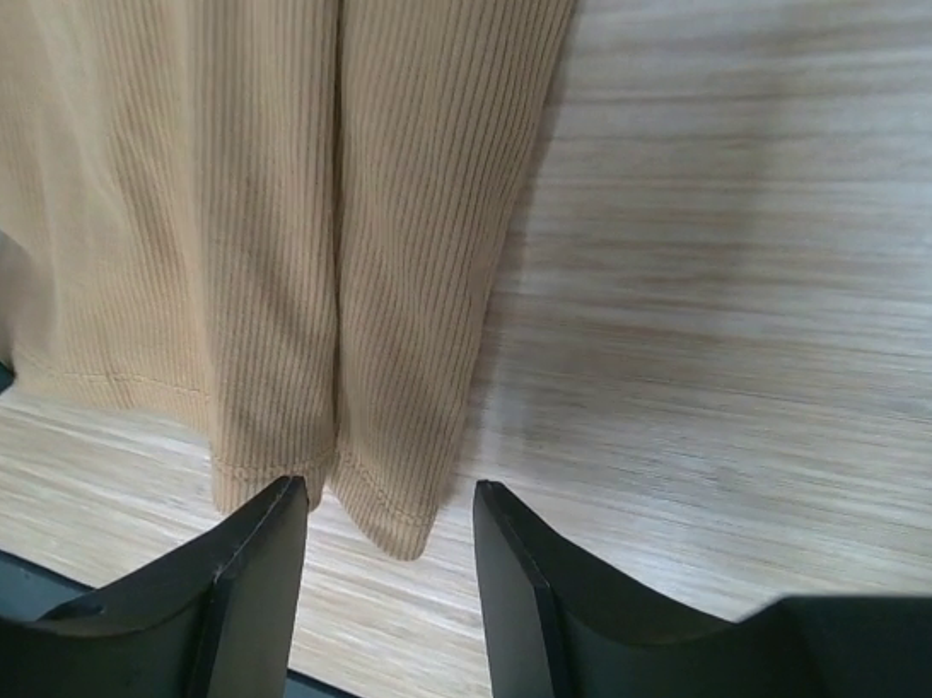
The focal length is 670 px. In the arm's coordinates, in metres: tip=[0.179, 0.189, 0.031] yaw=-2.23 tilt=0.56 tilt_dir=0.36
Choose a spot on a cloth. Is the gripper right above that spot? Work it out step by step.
Cloth: at (250, 197)
Going straight down, the gripper lands at: (399, 473)
Gap right in the picture ≈ -0.031 m
Gap up in the picture ≈ 0.061 m
Picture right, in the arm's axes = (cos(yaw), sin(yaw)) = (cos(-2.23), sin(-2.23)) = (-0.612, -0.790)
Picture up, in the arm's axes = (-sin(yaw), cos(yaw)) = (0.790, -0.612)
Move = gap right * picture right + gap up * picture up = -0.031 * (-0.612, -0.790) + 0.061 * (0.790, -0.612) = (0.067, -0.013) m
Target = tip + move = (0.179, 0.189) + (0.067, -0.013) = (0.246, 0.176) m
Distance to move = sqrt(0.067^2 + (-0.013)^2) = 0.068 m
Lined up (within 0.02 m)? 0.068 >= 0.02, so no
